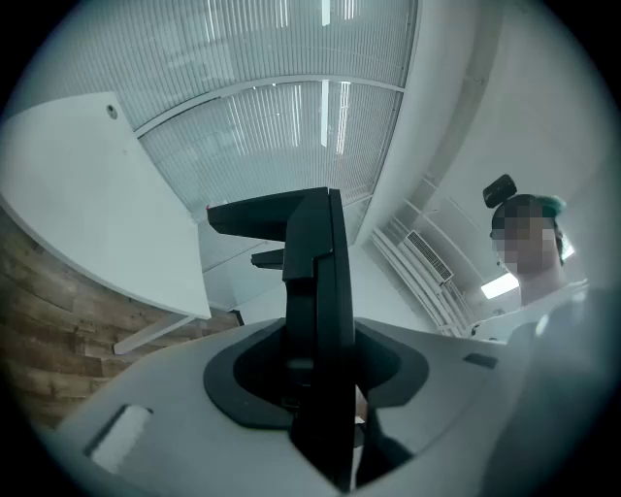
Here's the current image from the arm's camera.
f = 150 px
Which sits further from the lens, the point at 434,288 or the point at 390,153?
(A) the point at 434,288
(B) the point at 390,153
A
